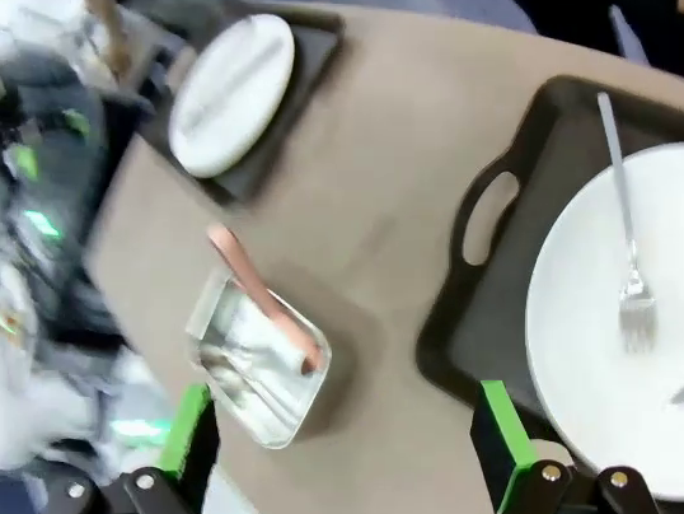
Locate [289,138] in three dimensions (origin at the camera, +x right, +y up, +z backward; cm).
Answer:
(-6.7, 15.2, -57.3)

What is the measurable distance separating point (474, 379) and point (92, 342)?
214.0cm

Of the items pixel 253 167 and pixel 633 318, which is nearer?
pixel 633 318

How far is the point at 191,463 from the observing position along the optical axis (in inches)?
4.32

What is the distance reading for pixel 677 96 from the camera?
0.980ft

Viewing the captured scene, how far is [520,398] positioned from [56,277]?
181.6 centimetres

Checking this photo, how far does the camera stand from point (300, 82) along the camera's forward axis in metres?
0.583

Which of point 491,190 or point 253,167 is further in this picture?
point 253,167

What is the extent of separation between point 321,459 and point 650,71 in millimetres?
483

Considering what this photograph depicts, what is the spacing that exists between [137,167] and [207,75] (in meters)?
0.259

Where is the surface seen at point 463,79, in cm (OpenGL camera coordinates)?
(12.2, 18.1, -43.5)

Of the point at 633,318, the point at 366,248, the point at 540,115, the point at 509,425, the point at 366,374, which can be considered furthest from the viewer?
the point at 366,248

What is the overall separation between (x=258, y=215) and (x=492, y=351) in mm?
341

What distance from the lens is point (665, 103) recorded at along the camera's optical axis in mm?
305

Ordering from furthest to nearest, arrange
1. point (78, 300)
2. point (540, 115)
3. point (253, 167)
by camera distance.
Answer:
point (78, 300)
point (253, 167)
point (540, 115)

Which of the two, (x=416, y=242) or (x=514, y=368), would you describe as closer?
(x=514, y=368)

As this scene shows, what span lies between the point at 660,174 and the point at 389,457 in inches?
13.10

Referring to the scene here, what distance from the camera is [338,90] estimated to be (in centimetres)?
53.9

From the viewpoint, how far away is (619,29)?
1.150 m

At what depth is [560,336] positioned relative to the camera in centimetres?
31.6

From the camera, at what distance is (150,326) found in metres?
0.686

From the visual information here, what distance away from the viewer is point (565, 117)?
35.9 centimetres

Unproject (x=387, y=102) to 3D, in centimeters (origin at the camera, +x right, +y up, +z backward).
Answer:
(4.9, 17.0, -48.8)
